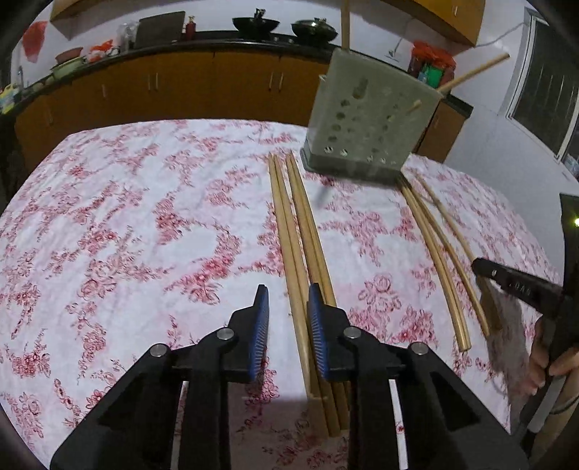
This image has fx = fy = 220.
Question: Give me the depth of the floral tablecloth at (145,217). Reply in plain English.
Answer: The depth is 0.162 m.

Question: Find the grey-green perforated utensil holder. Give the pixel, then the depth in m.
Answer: (366,123), 0.206 m

